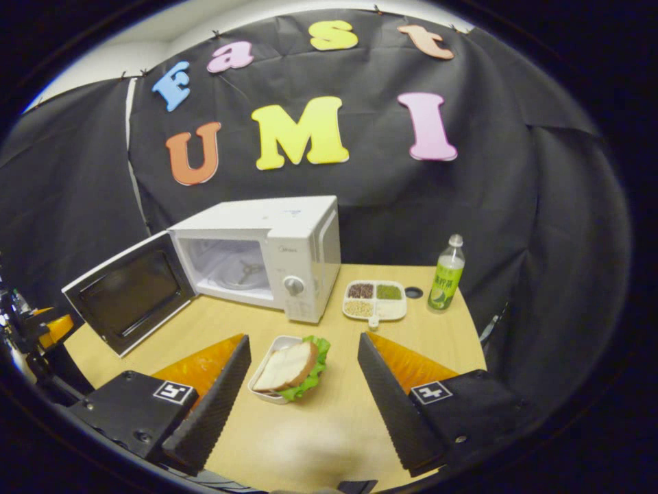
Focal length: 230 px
Give a pixel on the green bottle, and its distance along the optical axis in millimeters.
445,281, 441 mm
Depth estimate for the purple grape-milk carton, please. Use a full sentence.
No purple grape-milk carton in view, so I can't say.
